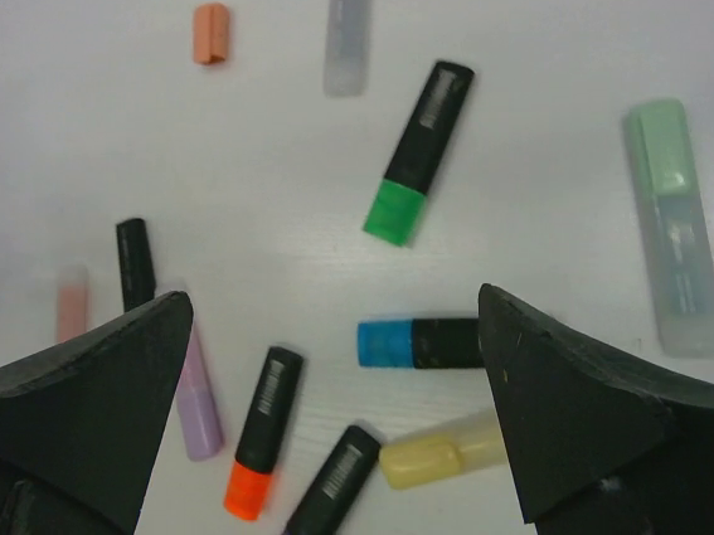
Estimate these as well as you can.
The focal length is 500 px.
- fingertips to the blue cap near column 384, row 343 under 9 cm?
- No.
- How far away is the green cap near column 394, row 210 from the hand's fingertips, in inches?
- 5.2 in from the fingertips.
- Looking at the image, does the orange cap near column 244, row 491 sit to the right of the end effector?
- No.
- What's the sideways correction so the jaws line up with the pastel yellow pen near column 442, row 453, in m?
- 0.053 m right, approximately.
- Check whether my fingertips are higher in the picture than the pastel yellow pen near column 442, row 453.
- Yes.
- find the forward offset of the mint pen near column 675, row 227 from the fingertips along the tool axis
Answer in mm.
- Close to 63 mm.
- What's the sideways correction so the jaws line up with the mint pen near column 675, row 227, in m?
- It's 0.152 m right.
